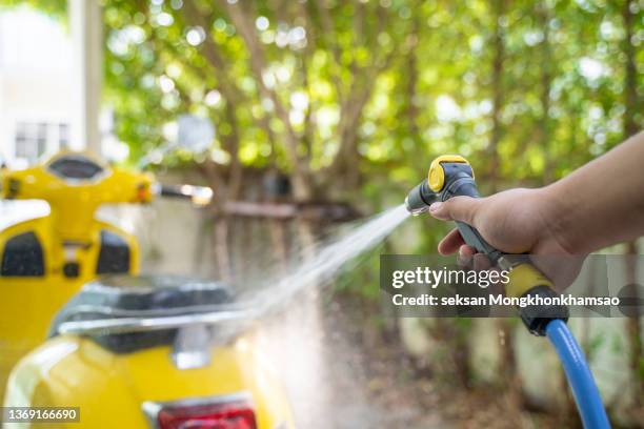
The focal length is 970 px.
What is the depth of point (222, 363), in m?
1.437
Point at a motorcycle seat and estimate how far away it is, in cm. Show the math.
Location: (140, 304)
Edge pixels: (54, 319), (230, 291)
Apparent span = sqrt((230 - 54)**2 + (319 - 291)**2) = 178 px
True span ~ 27.0 cm
Depth = focal length * true span / apparent span = 970 * 27.0 / 178 = 147.1 cm
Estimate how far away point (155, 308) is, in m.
1.420
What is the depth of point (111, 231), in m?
2.005
